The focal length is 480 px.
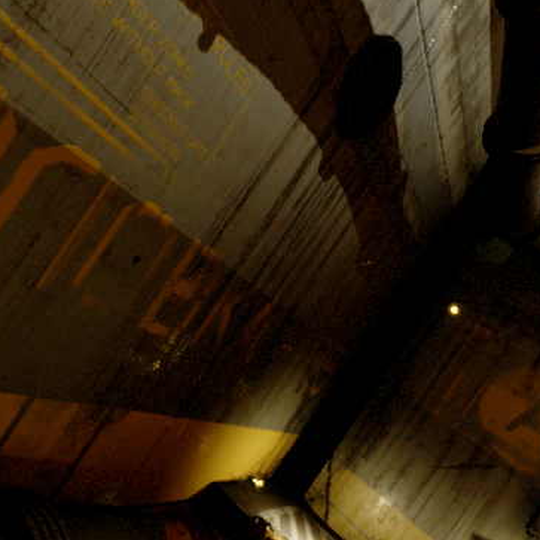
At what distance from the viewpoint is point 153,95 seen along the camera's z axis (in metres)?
2.56

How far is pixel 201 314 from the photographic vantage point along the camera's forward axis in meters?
3.84

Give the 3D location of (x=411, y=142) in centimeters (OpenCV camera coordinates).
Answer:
(147, -135, 525)

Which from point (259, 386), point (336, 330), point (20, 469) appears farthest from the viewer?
point (336, 330)

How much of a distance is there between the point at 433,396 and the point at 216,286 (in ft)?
14.5

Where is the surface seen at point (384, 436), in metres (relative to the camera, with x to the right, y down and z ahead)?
(1.60, 2.38, 6.94)

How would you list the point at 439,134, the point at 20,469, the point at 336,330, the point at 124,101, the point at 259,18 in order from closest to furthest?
the point at 124,101, the point at 259,18, the point at 20,469, the point at 439,134, the point at 336,330

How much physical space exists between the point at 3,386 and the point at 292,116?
2649mm

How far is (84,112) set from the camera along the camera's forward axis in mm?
2290

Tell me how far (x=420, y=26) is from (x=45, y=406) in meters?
4.27

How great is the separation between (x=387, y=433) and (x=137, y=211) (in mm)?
5489

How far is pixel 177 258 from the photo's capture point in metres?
3.30

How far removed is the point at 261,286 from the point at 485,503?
4.39 meters

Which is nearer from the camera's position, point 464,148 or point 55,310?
point 55,310

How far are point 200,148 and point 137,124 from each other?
51 cm

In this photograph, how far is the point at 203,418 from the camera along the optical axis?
15.4 ft

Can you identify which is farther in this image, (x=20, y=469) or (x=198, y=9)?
(x=20, y=469)

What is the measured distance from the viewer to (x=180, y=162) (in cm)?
292

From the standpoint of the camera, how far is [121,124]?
248cm

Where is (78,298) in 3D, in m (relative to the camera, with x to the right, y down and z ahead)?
(-1.17, 0.17, 2.79)

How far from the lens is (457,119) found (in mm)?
5907

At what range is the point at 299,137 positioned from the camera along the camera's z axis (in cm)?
373

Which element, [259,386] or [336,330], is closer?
[259,386]
